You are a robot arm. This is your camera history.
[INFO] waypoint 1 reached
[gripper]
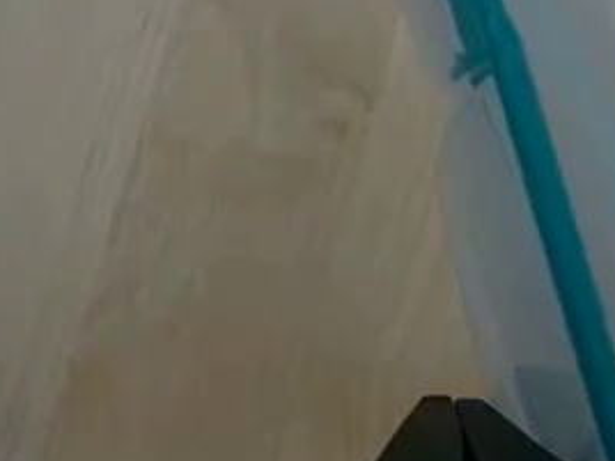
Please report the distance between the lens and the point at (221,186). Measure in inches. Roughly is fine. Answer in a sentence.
I'd estimate 6 in.

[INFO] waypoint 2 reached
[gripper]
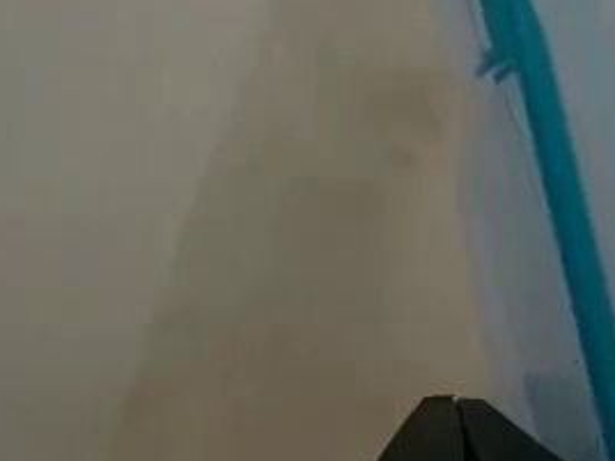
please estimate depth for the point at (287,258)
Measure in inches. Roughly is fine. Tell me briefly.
6 in.

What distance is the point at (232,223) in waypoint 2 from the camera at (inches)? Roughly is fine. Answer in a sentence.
It's roughly 6 in from the lens.

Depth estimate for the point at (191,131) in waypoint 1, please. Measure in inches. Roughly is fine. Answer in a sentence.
That's 6 in.

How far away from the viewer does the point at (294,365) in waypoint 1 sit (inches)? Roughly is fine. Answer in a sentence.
I'd estimate 6 in.

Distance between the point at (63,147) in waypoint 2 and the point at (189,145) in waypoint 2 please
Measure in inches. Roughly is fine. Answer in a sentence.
My estimate is 1 in.

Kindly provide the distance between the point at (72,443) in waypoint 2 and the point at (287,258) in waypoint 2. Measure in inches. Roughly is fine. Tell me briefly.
Straight line: 2 in.

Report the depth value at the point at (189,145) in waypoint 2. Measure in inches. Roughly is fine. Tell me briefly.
About 6 in from the camera.

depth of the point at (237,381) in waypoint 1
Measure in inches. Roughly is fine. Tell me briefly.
Estimated at 6 in.

